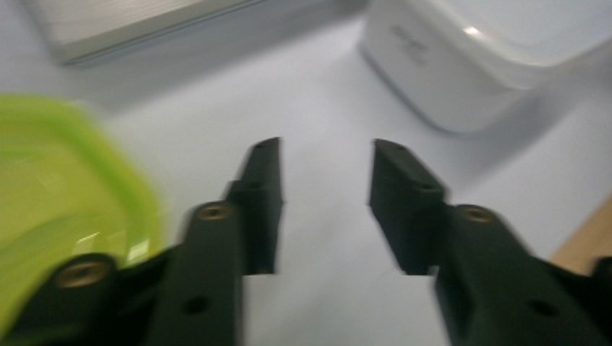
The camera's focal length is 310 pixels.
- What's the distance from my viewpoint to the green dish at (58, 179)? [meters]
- 0.14 m.
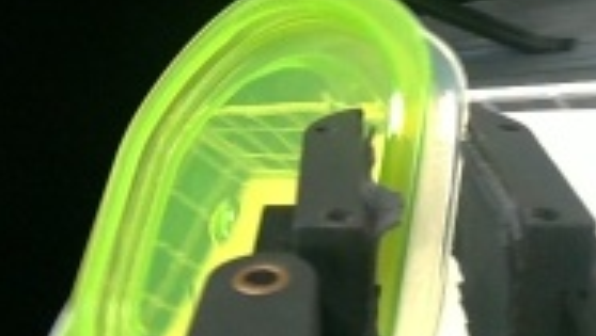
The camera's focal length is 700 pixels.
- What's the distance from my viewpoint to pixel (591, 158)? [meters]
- 0.16 m.
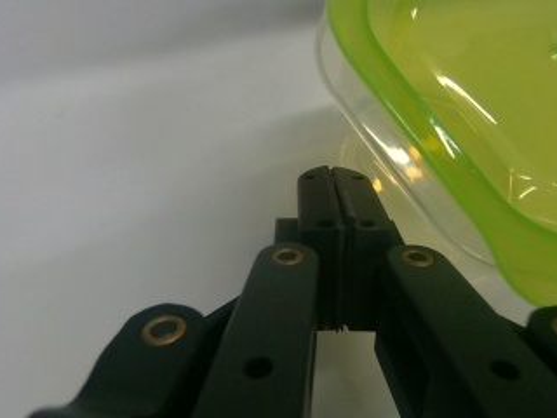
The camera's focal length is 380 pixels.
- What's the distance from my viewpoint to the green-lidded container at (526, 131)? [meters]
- 0.15 m.
